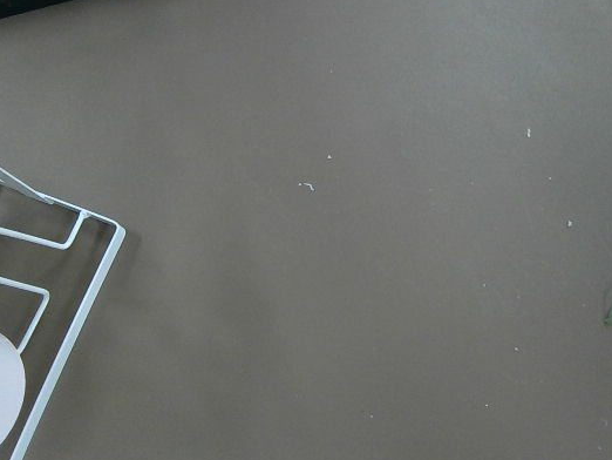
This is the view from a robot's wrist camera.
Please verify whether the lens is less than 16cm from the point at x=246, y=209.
no
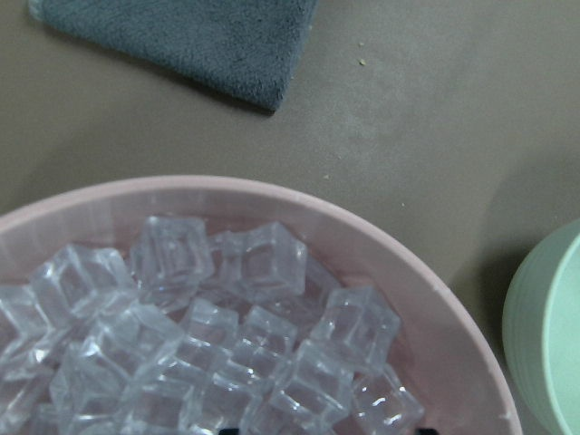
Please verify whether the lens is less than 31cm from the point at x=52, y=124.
yes
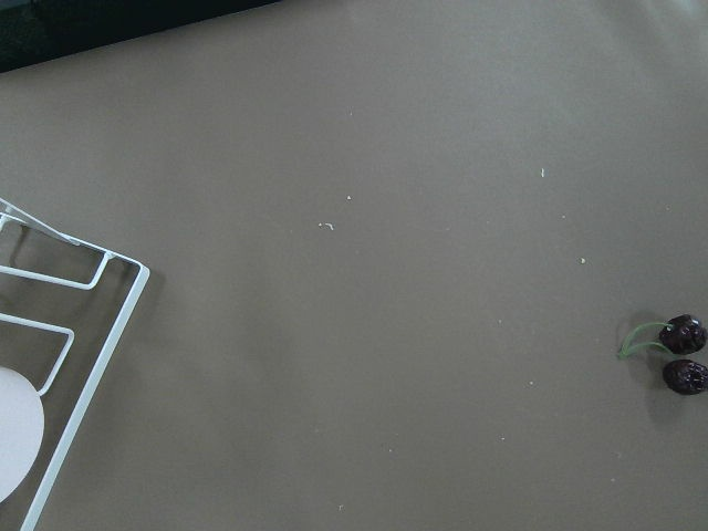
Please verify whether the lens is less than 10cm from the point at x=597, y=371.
no
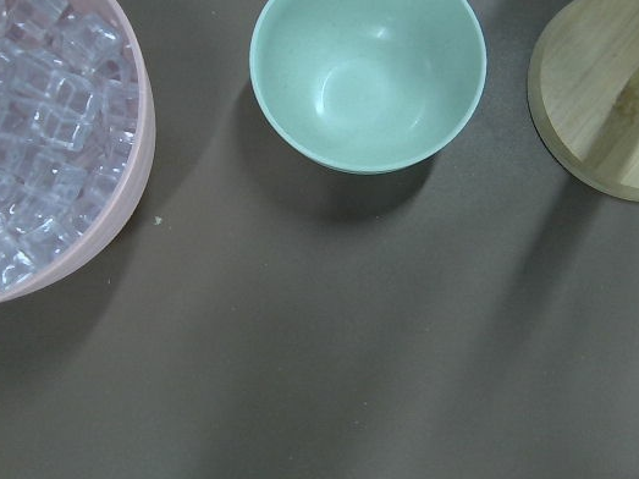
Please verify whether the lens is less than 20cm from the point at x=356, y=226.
no
